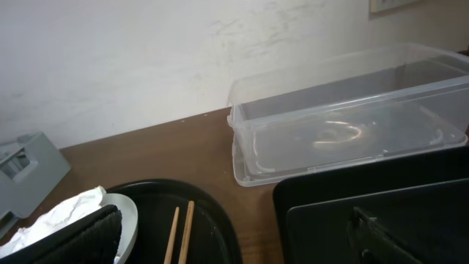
From the end effector fingertips to the round black tray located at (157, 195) it is 12.5 inches.
